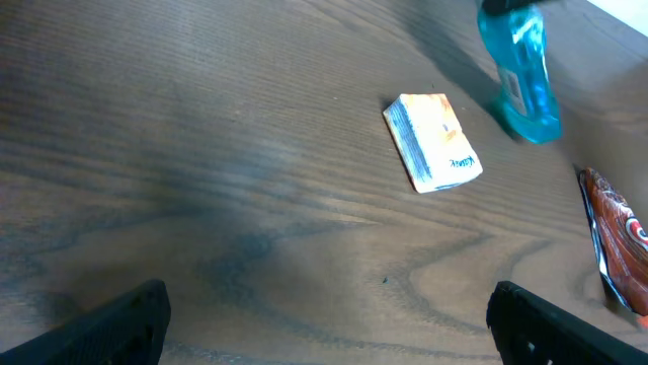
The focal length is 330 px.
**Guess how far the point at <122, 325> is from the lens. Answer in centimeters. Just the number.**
7.7

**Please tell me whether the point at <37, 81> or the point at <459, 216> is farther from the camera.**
point at <459, 216>

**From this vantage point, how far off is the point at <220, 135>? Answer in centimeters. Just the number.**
19.4

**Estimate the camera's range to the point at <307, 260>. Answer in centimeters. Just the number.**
18.8

